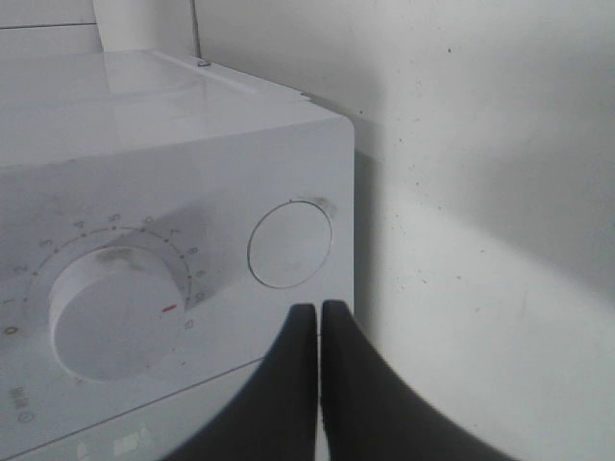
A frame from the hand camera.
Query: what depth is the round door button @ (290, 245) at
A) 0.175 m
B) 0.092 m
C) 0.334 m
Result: A
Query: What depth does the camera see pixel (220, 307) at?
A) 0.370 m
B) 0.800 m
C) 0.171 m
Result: C
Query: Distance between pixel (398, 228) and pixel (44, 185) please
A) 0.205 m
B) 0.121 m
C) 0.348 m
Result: B
